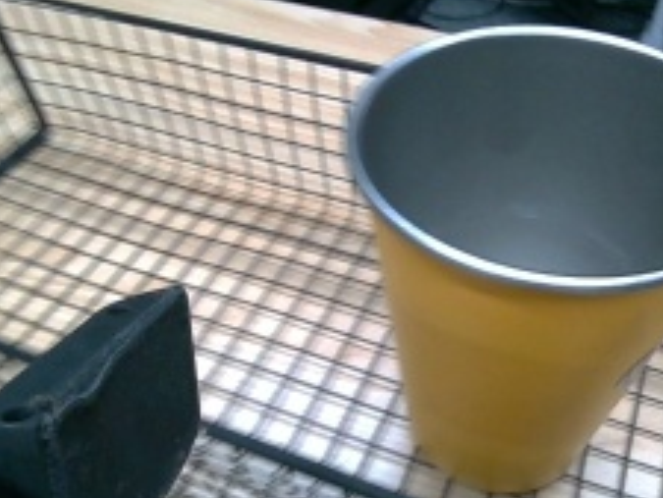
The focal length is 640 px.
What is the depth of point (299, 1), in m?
1.376
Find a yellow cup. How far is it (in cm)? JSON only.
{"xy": [564, 163], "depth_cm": 17.7}
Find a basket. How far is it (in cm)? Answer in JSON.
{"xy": [57, 154], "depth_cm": 31.4}
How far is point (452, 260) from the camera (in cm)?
10.6
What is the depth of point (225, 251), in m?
0.270
